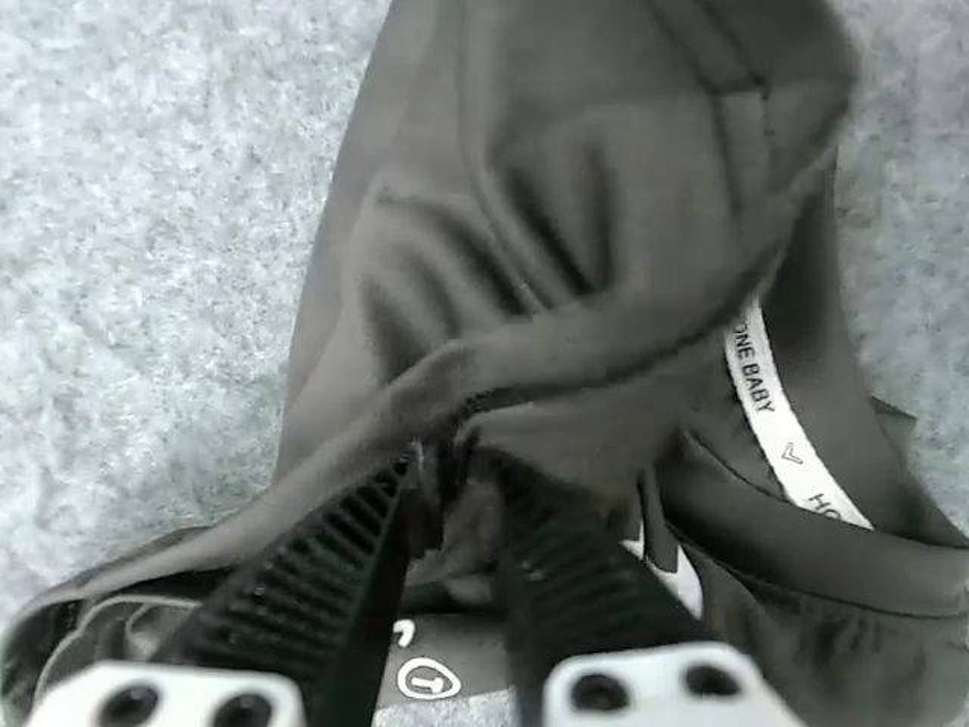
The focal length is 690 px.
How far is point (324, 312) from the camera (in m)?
0.160
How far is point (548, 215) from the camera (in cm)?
15.1
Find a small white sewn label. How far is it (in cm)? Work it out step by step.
Location: (798, 468)
Opposite edges: (734, 327), (832, 518)
Apparent span = sqrt((832 - 734)^2 + (518 - 327)^2) = 215 px
Physical span: about 4.9 cm
Distance from the camera = focal length * physical span / apparent span = 690 * 4.9 / 215 = 15.7 cm
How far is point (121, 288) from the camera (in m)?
0.169
